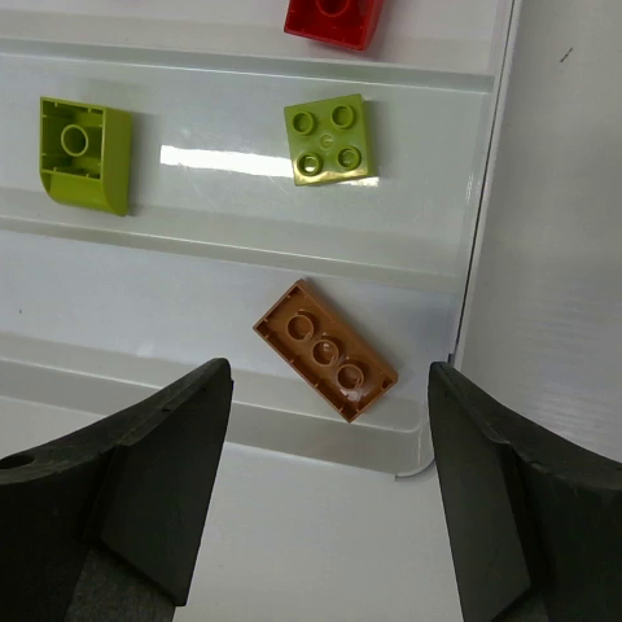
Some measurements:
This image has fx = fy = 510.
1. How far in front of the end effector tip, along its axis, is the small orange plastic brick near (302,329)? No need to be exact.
0.06 metres
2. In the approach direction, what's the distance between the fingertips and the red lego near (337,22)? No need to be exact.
0.13 metres
